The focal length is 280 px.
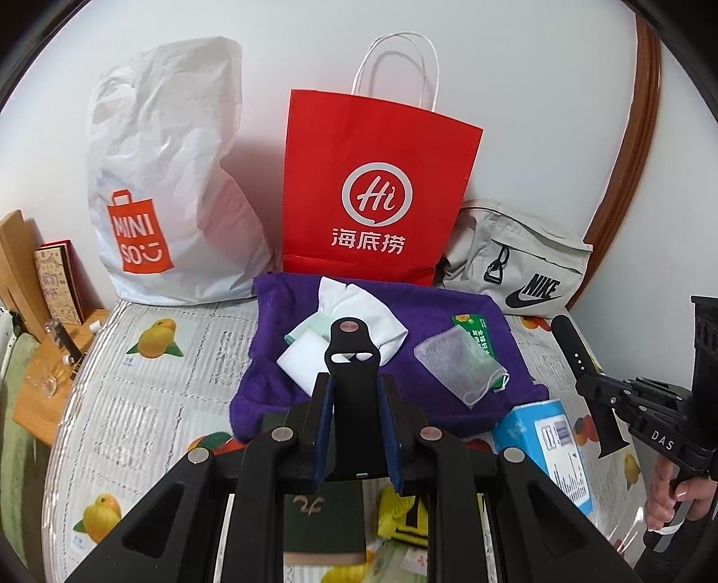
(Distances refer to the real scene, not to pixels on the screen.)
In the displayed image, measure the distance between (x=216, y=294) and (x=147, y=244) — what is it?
11.2 cm

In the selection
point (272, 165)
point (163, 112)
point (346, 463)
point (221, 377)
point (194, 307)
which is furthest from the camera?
point (272, 165)

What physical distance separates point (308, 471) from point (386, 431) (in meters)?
0.032

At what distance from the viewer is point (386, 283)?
380 millimetres

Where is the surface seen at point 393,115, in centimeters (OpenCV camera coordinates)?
(4.2, -21.3, 24.2)

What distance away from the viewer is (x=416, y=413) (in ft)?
0.289

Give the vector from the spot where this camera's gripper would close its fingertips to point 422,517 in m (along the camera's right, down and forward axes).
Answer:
(0.059, 0.145, 0.056)

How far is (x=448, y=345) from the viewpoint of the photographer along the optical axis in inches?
13.87

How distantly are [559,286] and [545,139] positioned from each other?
0.946 feet

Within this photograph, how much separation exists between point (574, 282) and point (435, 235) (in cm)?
33.5

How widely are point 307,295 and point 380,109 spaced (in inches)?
9.66

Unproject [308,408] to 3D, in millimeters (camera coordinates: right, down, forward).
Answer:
(-16, 34, 91)

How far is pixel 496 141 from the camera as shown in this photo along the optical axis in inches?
14.38

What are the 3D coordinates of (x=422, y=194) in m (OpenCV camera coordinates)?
(0.083, -0.143, 0.309)

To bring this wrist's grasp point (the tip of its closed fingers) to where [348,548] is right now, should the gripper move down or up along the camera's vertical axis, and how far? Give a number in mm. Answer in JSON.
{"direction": "down", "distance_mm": 124}

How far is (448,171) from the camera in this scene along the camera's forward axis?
0.948 ft

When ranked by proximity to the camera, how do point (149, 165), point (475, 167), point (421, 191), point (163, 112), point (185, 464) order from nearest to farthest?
1. point (185, 464)
2. point (163, 112)
3. point (149, 165)
4. point (421, 191)
5. point (475, 167)

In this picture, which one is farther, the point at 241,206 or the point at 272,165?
the point at 272,165

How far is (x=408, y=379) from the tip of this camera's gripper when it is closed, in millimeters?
198

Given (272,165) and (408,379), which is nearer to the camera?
(408,379)

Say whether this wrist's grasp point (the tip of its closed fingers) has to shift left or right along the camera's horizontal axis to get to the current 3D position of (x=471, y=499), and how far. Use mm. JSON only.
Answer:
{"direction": "right", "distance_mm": 27}

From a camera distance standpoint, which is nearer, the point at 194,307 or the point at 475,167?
the point at 194,307

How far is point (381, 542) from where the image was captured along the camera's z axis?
0.181m

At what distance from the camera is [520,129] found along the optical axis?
347 mm

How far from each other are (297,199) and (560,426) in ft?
1.344

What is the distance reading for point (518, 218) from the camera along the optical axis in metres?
0.354

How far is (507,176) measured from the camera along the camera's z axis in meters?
0.412
